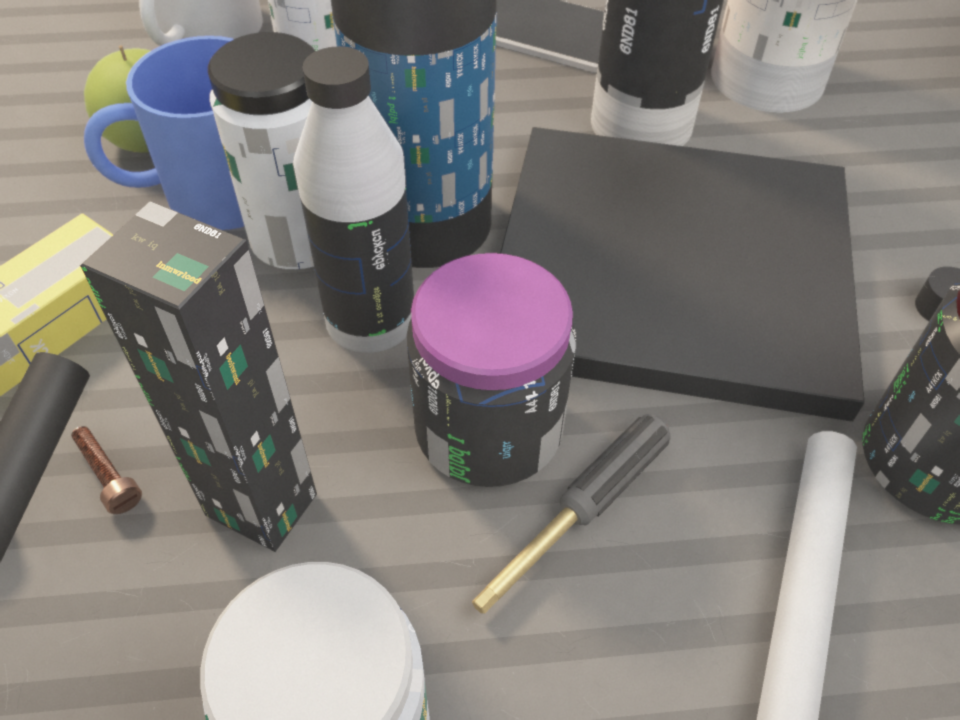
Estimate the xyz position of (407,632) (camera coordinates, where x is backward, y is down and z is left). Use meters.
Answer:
(-0.323, 0.099, 0.026)

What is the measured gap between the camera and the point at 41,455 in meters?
0.33

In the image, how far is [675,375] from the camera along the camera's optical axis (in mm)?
499

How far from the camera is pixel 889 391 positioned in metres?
0.46

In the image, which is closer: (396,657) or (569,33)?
(396,657)

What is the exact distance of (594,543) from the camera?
45.4cm

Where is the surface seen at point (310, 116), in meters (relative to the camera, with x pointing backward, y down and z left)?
(-0.422, -0.116, 0.081)

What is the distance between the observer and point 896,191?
620 millimetres

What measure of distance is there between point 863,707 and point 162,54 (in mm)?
542

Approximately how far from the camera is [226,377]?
1.131 ft

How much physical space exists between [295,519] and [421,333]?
12.6 cm

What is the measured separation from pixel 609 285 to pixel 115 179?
0.33 meters

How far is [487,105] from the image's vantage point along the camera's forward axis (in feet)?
1.65

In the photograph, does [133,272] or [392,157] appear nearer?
[133,272]

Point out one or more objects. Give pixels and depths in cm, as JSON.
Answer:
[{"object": "screwdriver", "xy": [587, 497], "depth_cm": 44.8}, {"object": "bolt", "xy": [114, 486], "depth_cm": 45.1}]

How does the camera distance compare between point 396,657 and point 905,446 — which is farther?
point 905,446

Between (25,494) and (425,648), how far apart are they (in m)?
0.19

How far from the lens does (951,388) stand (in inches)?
15.78
